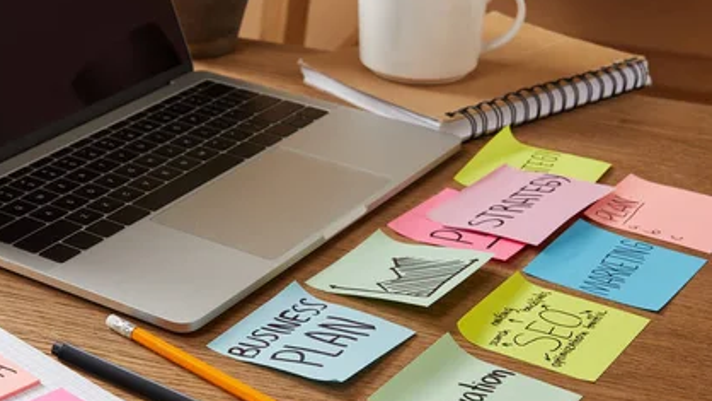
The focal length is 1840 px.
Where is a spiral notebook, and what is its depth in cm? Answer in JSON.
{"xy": [488, 87], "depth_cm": 121.8}
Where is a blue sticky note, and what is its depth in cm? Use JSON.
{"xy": [310, 337], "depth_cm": 91.8}
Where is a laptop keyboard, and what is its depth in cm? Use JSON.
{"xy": [126, 171], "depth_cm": 108.1}
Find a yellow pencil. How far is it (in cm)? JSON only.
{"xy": [252, 395], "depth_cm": 86.9}
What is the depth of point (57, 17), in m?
1.15
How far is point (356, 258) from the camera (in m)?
1.00
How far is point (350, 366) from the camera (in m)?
0.89
